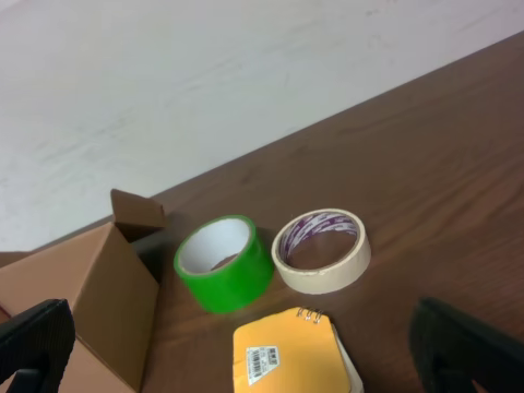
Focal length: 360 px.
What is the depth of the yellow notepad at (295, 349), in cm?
27.9
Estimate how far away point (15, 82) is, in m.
0.529
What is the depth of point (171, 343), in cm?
33.2
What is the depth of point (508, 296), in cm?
24.1
